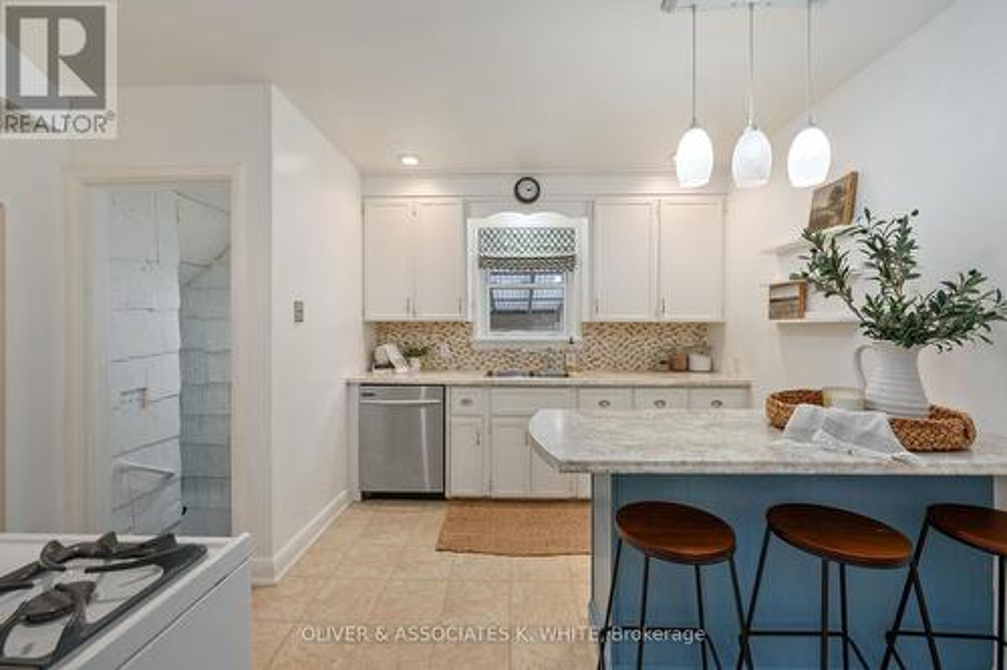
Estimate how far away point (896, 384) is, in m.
1.617
